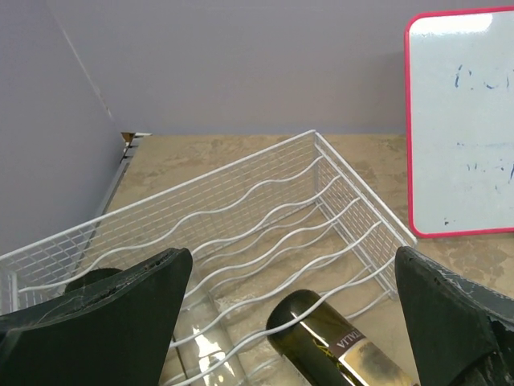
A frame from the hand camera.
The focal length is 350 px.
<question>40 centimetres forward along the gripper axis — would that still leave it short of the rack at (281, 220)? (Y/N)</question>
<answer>N</answer>
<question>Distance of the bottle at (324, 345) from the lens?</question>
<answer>32.6 centimetres</answer>
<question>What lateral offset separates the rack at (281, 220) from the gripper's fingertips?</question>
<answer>left: 3.4 centimetres</answer>
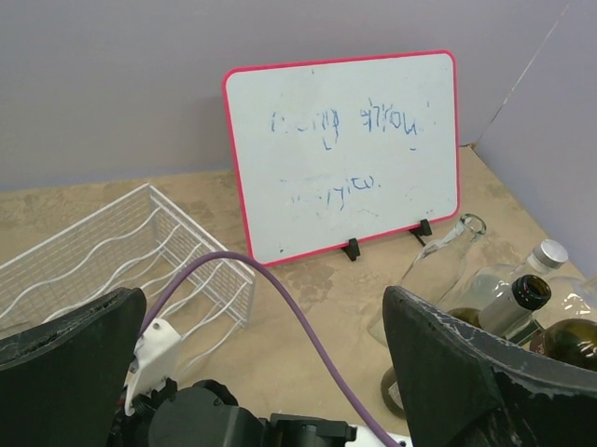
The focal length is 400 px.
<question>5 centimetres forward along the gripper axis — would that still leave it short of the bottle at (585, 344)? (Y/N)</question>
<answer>Y</answer>
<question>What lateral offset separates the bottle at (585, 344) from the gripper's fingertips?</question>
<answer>right: 32.3 centimetres</answer>
